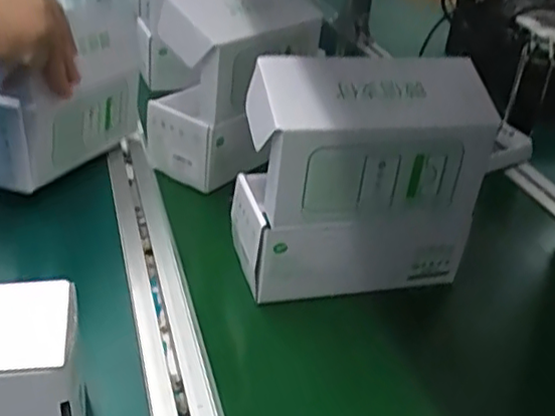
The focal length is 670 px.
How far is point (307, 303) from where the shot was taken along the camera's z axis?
56.3 centimetres

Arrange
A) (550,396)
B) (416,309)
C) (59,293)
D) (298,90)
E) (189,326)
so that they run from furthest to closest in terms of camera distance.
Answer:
(550,396), (416,309), (298,90), (189,326), (59,293)

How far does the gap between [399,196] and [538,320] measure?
30.6 cm

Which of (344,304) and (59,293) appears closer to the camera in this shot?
(59,293)

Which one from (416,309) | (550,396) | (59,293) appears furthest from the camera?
(550,396)

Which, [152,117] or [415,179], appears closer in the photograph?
[415,179]

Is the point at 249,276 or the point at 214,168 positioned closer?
the point at 249,276

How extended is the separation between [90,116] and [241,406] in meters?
0.299

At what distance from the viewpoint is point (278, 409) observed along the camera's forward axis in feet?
2.036

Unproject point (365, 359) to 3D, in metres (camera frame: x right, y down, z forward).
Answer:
(0.081, 0.139, 0.614)

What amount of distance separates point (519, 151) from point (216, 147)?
27.5cm

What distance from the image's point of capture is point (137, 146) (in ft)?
2.515

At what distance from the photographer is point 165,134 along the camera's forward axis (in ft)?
2.154

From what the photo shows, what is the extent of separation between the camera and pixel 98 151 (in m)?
0.687

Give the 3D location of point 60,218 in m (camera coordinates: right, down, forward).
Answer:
(-0.212, 0.010, 0.653)

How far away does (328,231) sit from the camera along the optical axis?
519 mm

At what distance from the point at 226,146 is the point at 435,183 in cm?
22.5

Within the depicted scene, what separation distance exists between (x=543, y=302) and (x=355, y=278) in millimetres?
277

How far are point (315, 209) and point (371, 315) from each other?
0.466ft

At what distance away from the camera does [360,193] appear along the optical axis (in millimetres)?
505

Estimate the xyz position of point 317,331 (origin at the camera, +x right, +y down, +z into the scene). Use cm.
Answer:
(3.5, 10.8, 58.6)

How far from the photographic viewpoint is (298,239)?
514 mm

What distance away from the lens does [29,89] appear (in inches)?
22.57
